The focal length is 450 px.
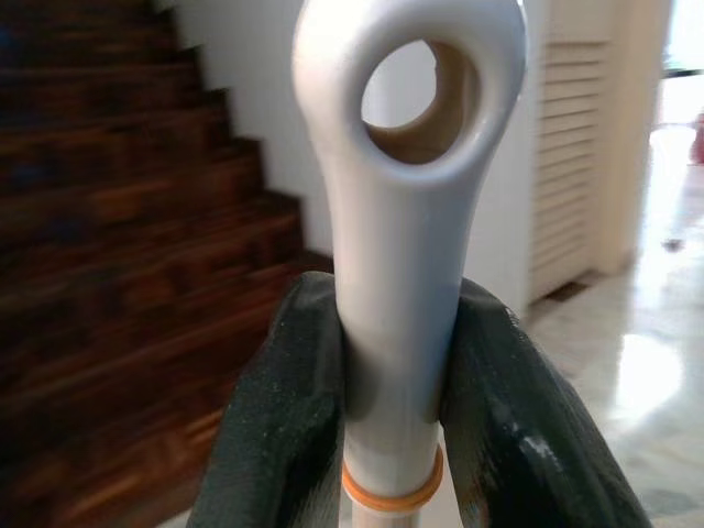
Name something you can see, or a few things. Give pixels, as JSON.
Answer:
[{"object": "orange ring", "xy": [391, 496]}]

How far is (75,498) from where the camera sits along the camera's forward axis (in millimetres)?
806

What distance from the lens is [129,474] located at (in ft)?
2.746

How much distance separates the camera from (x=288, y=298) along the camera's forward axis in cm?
8.1

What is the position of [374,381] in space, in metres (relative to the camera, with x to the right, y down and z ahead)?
(0.003, 0.020, 0.077)

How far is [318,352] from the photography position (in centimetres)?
6.7

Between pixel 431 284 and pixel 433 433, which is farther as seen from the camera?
pixel 433 433

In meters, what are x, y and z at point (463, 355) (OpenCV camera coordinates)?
(0.017, 0.015, 0.072)

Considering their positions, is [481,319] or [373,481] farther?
[373,481]

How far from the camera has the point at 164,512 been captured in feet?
2.719

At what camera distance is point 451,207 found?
63mm

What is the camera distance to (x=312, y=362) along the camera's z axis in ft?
0.212

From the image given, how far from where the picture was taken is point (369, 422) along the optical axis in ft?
0.279

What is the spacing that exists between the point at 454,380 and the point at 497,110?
43 mm

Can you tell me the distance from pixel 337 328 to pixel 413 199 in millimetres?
26

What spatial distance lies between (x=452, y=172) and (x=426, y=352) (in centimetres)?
3.0
